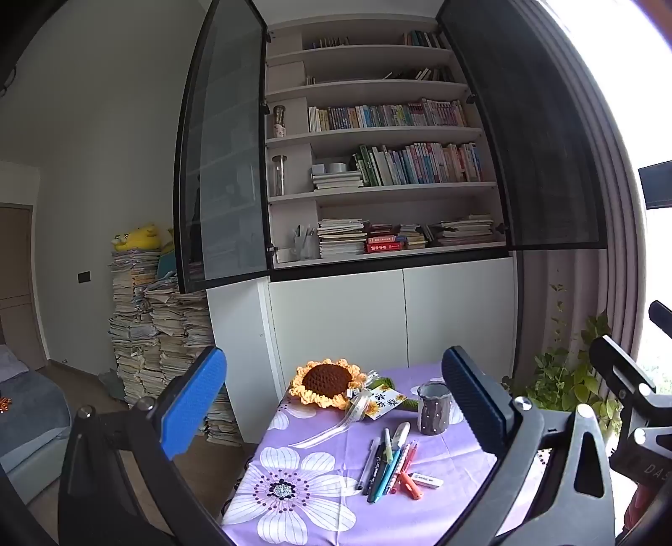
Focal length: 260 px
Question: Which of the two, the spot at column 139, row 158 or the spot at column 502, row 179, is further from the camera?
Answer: spot at column 139, row 158

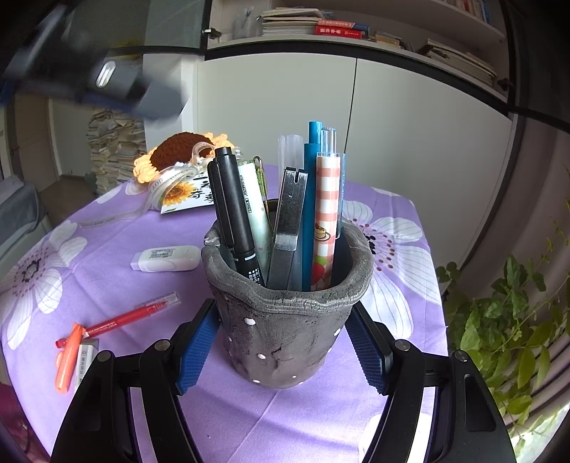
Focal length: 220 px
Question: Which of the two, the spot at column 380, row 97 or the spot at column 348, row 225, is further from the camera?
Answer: spot at column 380, row 97

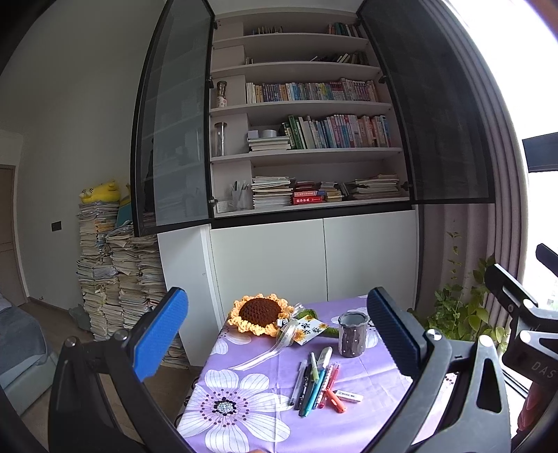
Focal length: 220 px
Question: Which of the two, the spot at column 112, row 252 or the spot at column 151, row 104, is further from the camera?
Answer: spot at column 112, row 252

